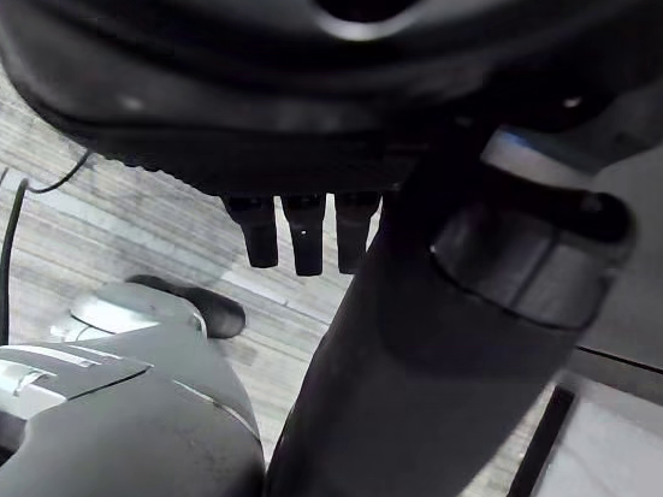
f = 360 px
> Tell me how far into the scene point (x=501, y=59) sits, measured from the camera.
46 millimetres
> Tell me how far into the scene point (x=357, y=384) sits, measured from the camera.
63 millimetres
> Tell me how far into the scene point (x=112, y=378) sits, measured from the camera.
149 millimetres
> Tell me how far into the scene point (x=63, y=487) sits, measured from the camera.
85 millimetres
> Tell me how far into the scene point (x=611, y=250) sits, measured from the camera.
40 millimetres
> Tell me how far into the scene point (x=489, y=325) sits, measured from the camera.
48 millimetres
